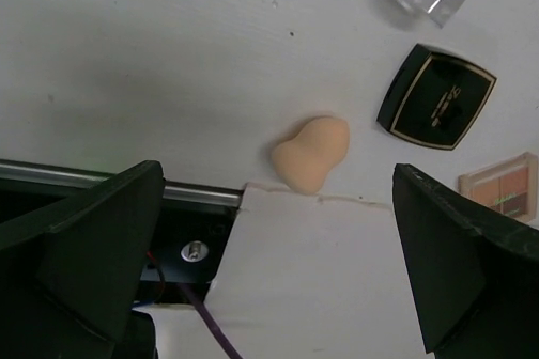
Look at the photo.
the square black compact horizontal offset from tool tip - right: 10.3cm
end effector advance needed to reach the square black compact - 11.3cm
